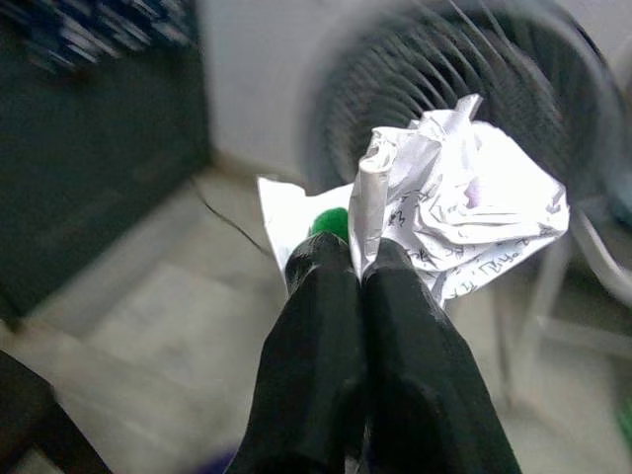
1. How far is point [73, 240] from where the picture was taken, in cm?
about 96.9 cm
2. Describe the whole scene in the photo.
A black two-fingered gripper holds a crumpled white paper with handwriting on it, with a small green patch showing near one fingertip. Behind it, blurred, are a large round fan with a dark grille, a pale tiled floor and a light wall. A dark flat-sided object stands on the left, with something blue and white above it.
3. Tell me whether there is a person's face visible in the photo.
No, none is visible.
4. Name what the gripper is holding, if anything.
A crumpled piece of white paper
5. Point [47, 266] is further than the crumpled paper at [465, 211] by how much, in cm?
about 81.8 cm
